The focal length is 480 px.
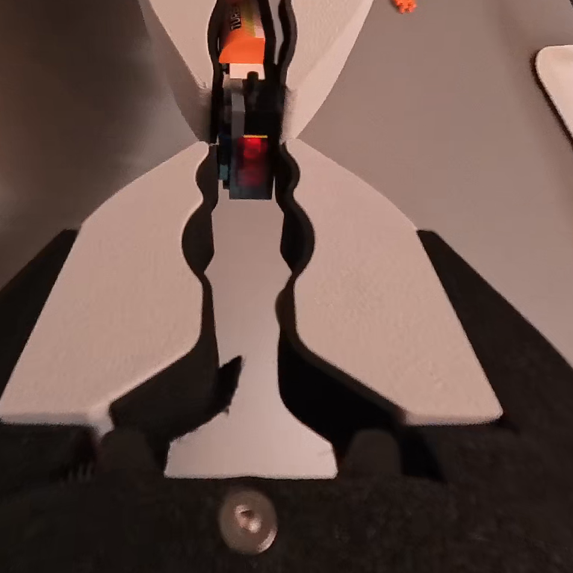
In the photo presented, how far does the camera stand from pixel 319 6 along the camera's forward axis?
123mm

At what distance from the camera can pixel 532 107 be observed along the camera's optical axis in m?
0.352

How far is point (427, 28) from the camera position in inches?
13.10

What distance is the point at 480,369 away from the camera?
0.248ft

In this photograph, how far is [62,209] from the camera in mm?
215

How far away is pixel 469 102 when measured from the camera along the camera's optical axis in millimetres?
329

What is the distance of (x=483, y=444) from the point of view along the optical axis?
0.223ft

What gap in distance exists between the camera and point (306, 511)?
0.187 ft

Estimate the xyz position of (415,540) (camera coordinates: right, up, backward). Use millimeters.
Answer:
(12, -24, -56)

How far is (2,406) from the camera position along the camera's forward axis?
0.217 ft
